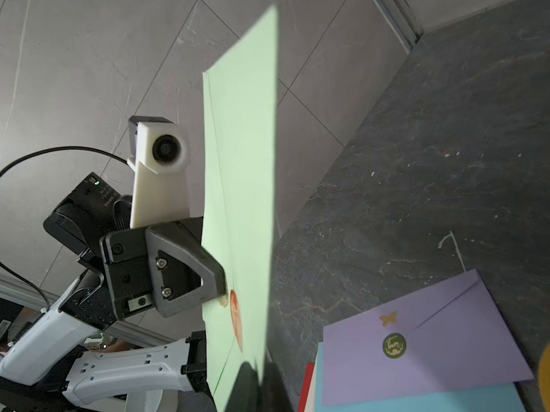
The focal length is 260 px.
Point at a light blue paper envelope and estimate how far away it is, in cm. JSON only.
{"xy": [484, 411], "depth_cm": 23.0}
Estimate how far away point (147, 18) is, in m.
0.51
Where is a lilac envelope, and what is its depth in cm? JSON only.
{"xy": [461, 353], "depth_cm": 26.2}
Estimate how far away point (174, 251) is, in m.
0.17
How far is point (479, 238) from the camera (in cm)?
29.8
